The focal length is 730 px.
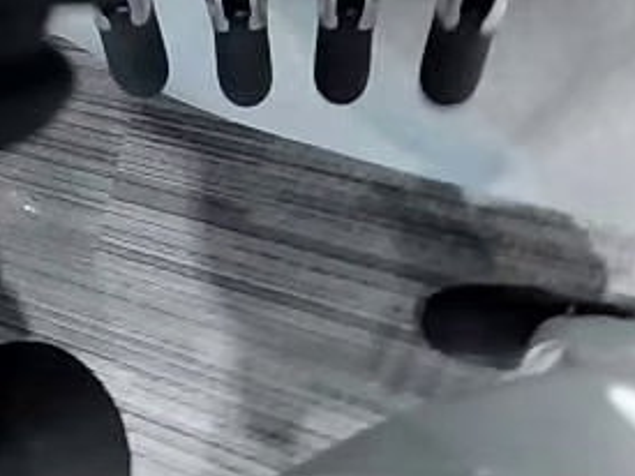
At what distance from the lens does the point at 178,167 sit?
25.70 inches

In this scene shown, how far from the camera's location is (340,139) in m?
0.253

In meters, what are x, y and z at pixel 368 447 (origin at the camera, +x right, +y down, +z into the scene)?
(0.012, 0.052, 0.185)

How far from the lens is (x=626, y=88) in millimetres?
185

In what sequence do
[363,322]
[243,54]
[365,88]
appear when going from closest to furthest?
[243,54], [365,88], [363,322]

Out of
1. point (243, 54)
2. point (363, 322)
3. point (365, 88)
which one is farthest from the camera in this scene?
point (363, 322)

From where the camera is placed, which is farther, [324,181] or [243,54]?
[324,181]

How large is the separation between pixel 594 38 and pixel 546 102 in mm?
27

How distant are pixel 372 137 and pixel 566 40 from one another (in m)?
0.078

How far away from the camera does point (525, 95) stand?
204 millimetres

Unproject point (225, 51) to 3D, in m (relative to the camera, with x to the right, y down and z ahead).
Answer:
(-0.021, -0.042, 0.162)

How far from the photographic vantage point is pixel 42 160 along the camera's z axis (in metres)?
0.687

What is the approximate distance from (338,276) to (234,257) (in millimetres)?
95

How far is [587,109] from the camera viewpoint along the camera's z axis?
197 mm

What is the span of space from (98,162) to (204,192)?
0.371 feet

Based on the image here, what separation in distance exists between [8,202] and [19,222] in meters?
0.024

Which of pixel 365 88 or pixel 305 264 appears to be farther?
pixel 305 264

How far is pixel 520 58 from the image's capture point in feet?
0.638

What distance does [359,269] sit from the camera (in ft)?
2.012

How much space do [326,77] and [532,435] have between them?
10.9 centimetres

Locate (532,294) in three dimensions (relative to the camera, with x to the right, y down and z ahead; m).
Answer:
(0.165, 0.043, 0.581)

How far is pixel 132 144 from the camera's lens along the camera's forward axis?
2.179 feet
